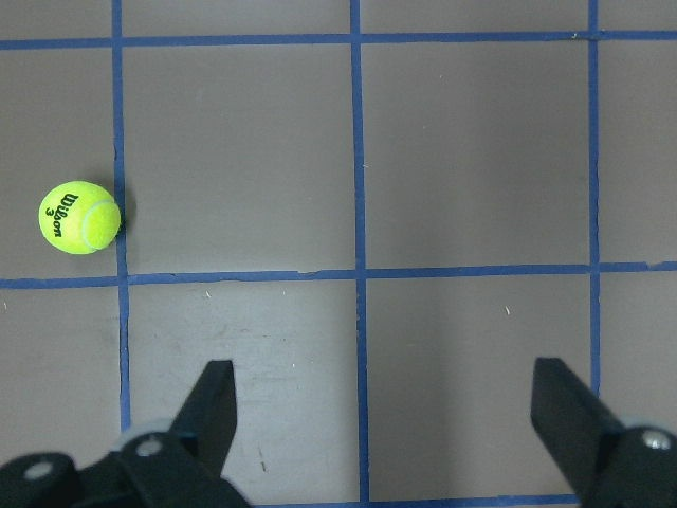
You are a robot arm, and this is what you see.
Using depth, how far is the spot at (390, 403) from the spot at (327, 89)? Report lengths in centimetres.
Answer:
Approx. 32.2 centimetres
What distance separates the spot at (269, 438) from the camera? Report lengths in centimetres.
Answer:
Approx. 49.7 centimetres
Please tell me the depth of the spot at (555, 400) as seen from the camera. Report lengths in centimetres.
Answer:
Approx. 12.8 centimetres
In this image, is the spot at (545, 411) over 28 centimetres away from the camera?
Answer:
Nope
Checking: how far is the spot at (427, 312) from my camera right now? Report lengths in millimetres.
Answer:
Approx. 500 millimetres
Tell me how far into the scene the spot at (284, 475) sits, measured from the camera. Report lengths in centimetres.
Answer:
Approx. 49.7 centimetres
